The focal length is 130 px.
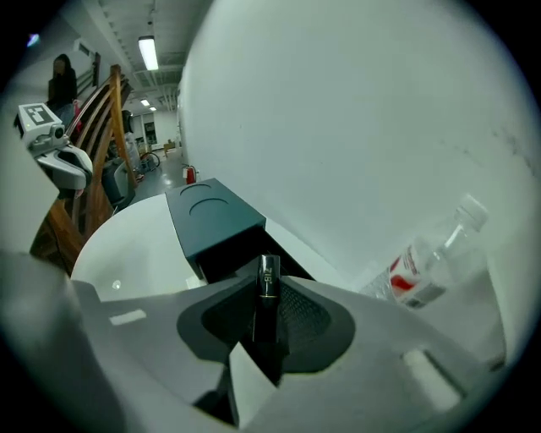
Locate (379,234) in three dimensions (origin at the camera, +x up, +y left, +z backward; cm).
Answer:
(-3.0, -16.0, -15.0)

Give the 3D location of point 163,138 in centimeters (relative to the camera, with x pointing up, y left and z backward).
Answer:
(302.9, 420.9, -378.9)

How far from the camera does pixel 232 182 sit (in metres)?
0.56

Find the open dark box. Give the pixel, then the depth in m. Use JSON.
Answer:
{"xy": [247, 254], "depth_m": 0.242}

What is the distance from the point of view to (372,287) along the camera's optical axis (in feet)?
0.45

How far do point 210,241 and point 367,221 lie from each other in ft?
0.78

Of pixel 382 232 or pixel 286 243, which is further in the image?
pixel 286 243

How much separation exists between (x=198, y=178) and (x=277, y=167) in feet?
5.31

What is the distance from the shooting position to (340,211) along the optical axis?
197 millimetres

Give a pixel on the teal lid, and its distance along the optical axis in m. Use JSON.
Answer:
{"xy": [212, 216], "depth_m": 0.230}

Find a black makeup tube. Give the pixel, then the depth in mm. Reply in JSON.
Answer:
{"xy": [268, 270], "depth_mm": 120}

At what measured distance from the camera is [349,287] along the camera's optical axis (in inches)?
8.06

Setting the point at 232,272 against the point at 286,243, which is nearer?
the point at 232,272

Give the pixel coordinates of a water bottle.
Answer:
(427, 266)

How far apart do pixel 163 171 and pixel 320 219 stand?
390.8cm

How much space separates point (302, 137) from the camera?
0.21 metres

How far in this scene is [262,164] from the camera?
33.8 centimetres

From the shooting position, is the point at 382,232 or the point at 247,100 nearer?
the point at 382,232

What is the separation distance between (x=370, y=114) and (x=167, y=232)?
0.45 m

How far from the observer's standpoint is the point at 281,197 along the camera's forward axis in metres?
0.31

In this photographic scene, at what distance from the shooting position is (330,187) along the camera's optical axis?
0.20 meters
